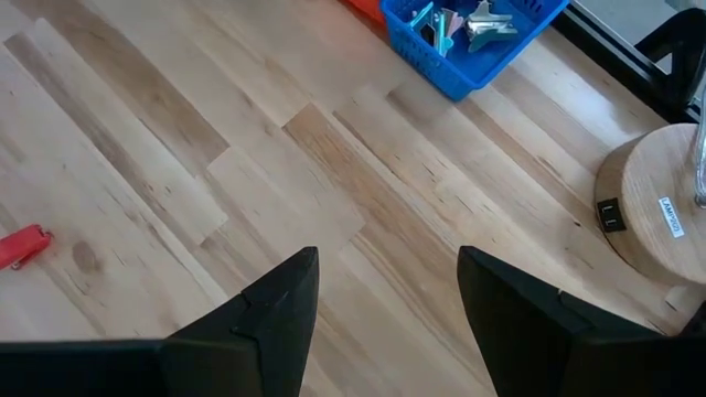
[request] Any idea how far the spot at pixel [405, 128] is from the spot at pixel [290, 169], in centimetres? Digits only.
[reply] 11.3
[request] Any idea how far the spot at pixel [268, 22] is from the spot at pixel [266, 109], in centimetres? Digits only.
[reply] 9.4
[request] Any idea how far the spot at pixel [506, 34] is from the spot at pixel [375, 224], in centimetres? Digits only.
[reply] 22.2
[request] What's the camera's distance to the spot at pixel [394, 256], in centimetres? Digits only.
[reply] 31.1
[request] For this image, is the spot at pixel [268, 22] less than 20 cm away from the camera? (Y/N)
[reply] N.
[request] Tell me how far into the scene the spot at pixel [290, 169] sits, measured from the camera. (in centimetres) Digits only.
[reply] 32.4
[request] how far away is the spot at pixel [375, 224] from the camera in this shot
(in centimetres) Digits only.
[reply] 31.6
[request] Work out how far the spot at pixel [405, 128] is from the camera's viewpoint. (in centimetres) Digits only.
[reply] 33.6
